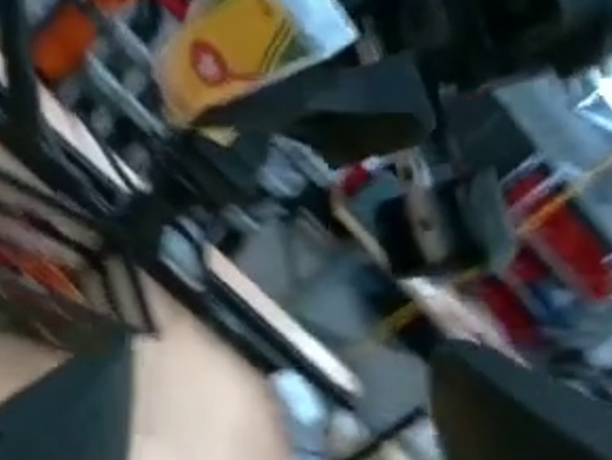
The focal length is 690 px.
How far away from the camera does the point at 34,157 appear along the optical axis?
1.935 ft

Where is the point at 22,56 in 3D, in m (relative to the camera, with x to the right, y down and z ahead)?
(-0.243, -0.149, 0.564)

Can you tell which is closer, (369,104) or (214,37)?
(214,37)

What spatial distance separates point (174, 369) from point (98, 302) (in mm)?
97

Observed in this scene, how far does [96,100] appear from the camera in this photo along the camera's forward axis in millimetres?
2155

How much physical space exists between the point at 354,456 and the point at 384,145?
0.756ft

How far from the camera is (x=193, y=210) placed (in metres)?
0.64

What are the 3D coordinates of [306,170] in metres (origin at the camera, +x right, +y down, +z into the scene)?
(-0.006, -0.186, 2.191)

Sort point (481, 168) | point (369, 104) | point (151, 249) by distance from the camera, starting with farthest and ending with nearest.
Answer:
point (151, 249) > point (481, 168) > point (369, 104)

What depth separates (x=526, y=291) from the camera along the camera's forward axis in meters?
4.18

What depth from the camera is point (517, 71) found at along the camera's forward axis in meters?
0.26

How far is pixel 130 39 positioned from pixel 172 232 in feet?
5.62

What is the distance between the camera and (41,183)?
0.60 meters

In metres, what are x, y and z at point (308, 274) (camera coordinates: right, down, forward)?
(0.001, 0.179, 2.780)

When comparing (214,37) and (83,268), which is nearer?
(214,37)

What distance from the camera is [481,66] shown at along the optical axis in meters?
0.26

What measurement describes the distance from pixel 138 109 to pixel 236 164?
1632 mm

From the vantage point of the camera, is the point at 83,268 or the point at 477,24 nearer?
the point at 477,24

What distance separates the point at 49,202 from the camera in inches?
19.16

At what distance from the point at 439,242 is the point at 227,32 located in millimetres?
118

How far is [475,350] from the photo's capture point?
97mm

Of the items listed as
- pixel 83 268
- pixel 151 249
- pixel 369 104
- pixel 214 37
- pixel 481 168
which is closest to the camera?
pixel 214 37
